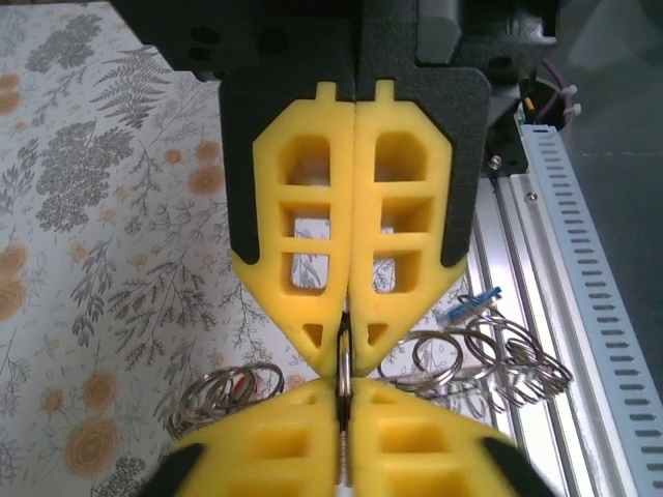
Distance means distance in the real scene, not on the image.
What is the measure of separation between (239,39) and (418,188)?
5.1cm

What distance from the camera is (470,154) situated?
80 millimetres

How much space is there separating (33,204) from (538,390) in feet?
1.69

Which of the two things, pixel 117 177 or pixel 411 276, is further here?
pixel 117 177

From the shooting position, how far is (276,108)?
0.257 ft

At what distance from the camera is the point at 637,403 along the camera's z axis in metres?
0.31

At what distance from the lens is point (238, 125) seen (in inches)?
3.11

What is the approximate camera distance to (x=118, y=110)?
0.49 m

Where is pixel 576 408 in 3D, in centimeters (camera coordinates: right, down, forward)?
(18.6, 12.3, 30.8)

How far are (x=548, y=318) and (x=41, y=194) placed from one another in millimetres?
519

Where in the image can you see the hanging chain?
[345, 360]

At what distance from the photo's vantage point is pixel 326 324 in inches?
3.53

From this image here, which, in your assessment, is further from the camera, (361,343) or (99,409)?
(99,409)

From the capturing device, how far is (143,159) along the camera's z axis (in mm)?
446

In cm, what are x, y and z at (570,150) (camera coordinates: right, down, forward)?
(25.2, -10.6, 42.9)

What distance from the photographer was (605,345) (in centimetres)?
33.0

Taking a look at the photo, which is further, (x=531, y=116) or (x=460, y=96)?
(x=531, y=116)

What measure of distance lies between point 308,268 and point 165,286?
133 mm
